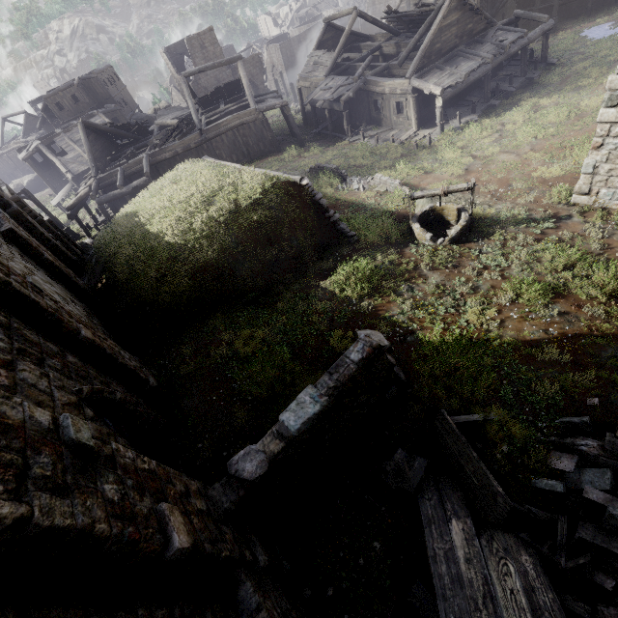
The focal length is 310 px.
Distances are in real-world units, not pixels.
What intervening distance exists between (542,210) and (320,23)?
210 ft

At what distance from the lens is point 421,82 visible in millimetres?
19688

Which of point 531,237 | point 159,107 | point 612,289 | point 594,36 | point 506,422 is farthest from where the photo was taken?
point 159,107

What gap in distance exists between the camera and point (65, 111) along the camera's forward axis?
134 ft

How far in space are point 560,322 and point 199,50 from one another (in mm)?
50288

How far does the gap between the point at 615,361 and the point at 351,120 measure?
26820mm

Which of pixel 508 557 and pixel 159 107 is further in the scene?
pixel 159 107

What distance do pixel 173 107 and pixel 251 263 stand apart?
48.8 m

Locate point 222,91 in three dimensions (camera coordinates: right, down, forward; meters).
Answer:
(-8.05, -20.29, 28.80)

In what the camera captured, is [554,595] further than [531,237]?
No

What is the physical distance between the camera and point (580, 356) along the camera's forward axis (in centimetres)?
677

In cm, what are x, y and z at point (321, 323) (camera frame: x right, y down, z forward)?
(36, 44, 918)

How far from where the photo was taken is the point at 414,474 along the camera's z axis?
5.34 meters

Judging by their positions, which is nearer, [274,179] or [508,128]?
[274,179]

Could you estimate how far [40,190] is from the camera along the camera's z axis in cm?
4572

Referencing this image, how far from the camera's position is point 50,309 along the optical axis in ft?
18.1

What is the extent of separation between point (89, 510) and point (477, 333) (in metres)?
7.53

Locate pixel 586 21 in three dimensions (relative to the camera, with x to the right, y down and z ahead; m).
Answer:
(26.77, -27.70, 29.80)

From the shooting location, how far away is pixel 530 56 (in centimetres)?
2361

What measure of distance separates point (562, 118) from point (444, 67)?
8.08 m

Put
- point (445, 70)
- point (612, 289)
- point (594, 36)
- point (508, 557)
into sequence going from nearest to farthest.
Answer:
point (508, 557), point (612, 289), point (445, 70), point (594, 36)

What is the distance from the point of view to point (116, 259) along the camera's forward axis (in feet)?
36.9

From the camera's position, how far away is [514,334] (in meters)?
7.59
